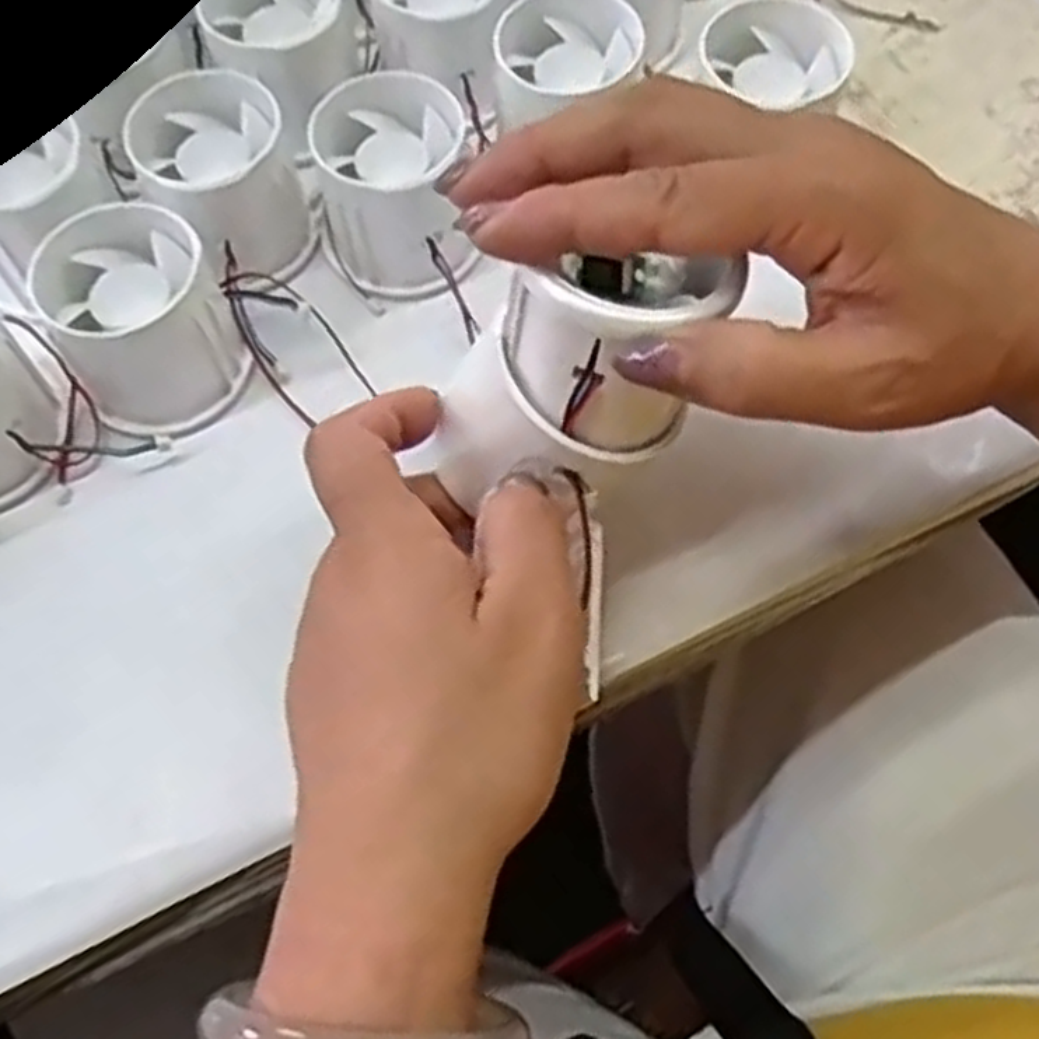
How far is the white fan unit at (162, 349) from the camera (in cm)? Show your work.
Endpoints: (85, 210), (195, 429)
Real size ≈ 7.8 cm
Size in the image = √((195 − 85)² + (429 − 210)²) = 245 px
Focal length ≈ 1070 px
Depth = focal length × real size ÷ size in the image = 1070 × 7.8 ÷ 245 = 34.1 cm
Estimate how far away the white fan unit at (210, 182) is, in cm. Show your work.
Endpoints: (186, 71), (248, 271)
Real size ≈ 7.1 cm
Size in the image = √((248 − 186)² + (271 − 71)²) = 209 px
Depth = focal length × real size ÷ size in the image = 1070 × 7.1 ÷ 209 = 36.3 cm
